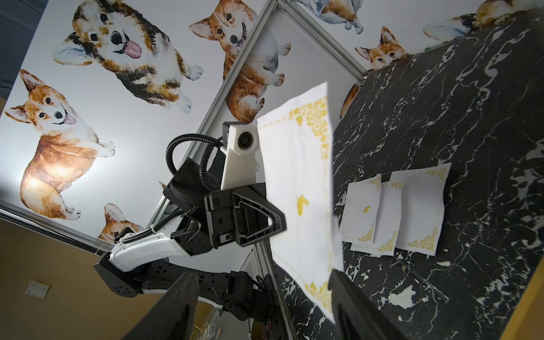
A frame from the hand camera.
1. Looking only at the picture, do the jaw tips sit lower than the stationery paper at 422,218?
Yes.
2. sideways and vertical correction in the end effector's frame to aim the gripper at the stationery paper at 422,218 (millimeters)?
The gripper should go 249mm to the right and 108mm down.
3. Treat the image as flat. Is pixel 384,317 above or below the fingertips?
In the image, pixel 384,317 is below the fingertips.
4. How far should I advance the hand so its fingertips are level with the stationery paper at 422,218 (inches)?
Roughly 7.0in.
